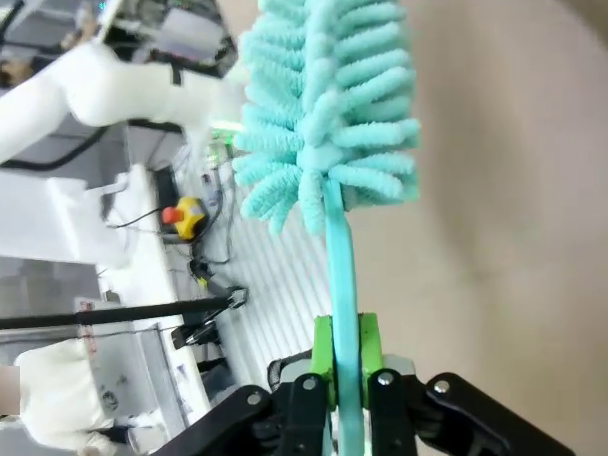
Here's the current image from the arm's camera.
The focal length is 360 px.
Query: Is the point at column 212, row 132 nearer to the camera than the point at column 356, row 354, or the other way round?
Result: The point at column 356, row 354 is nearer the lens.
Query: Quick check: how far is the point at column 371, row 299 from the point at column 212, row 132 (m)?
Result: Best guess: 0.509 metres.
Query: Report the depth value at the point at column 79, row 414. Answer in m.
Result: I'd say 1.032 metres.
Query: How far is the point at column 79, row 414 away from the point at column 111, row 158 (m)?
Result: It's about 2.178 metres.
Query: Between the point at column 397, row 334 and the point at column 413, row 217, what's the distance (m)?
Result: About 0.119 metres, straight-line.
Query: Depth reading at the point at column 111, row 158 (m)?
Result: 2.652 metres.
